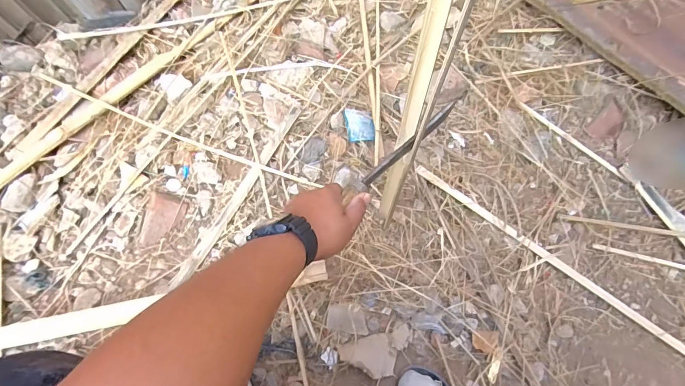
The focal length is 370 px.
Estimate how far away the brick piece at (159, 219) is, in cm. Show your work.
Edge pixels: (165, 192), (146, 247)
True span ≈ 10.7 cm
Span in pixels = √((165 - 146)² + (247 - 192)²) = 58 px
Depth = focal length · true span / span in pixels = 370 · 10.7 / 58 = 68.3 cm
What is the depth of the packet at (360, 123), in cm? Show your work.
Edge pixels: (357, 110), (357, 142)
True span ≈ 6.6 cm
Span in pixels = 142 - 110 = 32 px
Depth = focal length · true span / span in pixels = 370 · 6.6 / 32 = 76.3 cm
